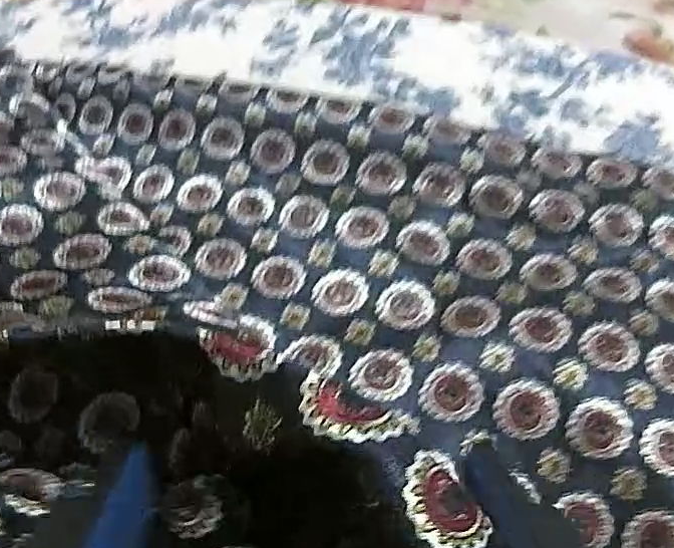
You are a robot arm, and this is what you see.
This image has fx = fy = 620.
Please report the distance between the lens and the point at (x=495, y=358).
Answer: ~6.2 inches
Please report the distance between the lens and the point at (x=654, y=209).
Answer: ~7.1 inches
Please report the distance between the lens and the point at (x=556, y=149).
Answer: ~8.0 inches
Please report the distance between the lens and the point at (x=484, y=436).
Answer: ~5.8 inches
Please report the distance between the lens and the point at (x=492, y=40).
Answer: ~11.1 inches
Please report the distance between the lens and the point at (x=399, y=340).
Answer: ~6.5 inches
